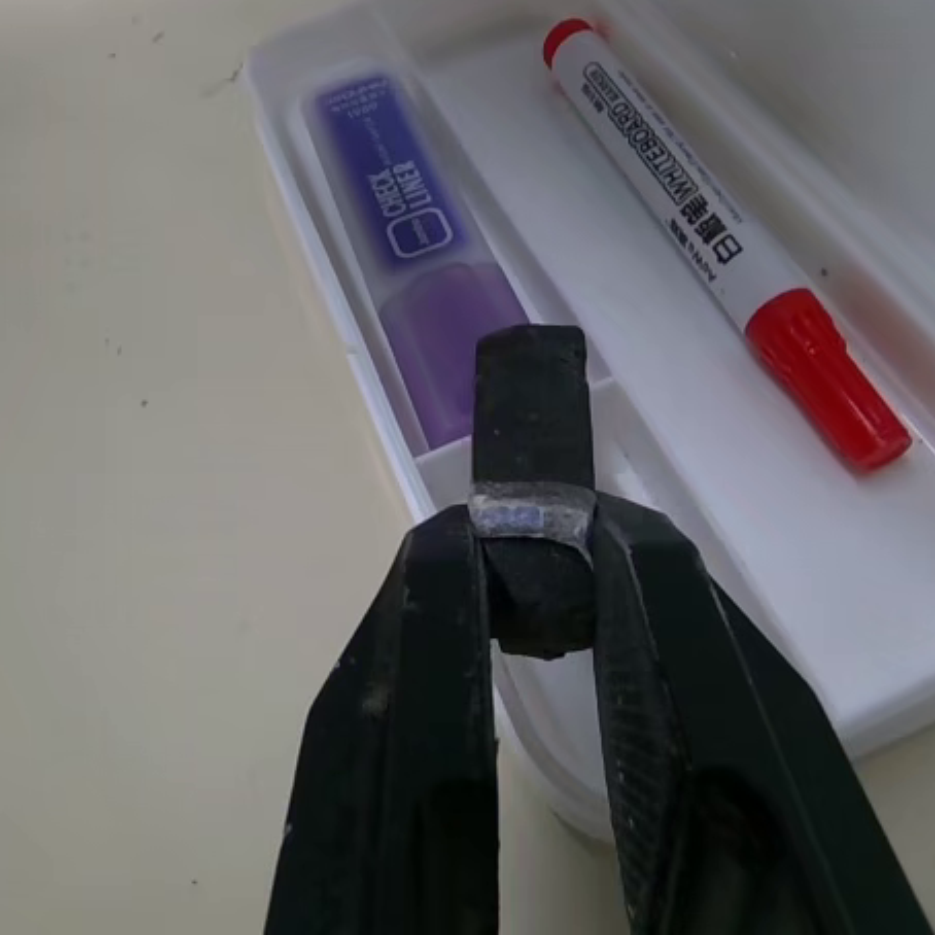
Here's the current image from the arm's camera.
How wide does the red marker near 756,285 measure?
0.5 inches
Distance of the purple marker near 441,291 relative to the red marker near 756,285?
2.2 inches
